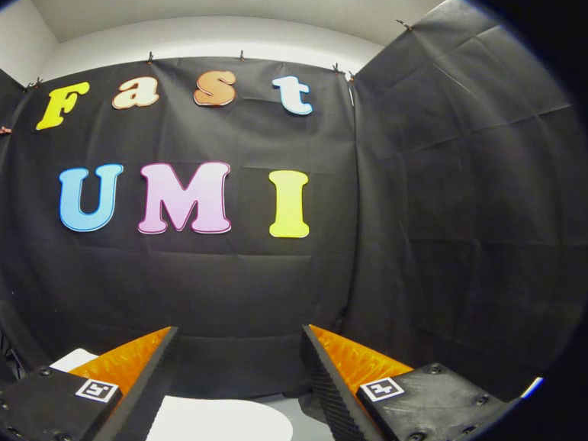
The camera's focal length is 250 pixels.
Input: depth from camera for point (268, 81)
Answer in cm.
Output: 112.8 centimetres
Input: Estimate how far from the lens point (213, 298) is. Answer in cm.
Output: 82.4 centimetres
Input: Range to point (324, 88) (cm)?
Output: 120.7 centimetres
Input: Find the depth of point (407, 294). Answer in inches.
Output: 32.5 inches
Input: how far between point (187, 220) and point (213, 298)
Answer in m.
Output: 0.345 metres
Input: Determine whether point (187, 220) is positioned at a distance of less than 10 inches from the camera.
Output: no
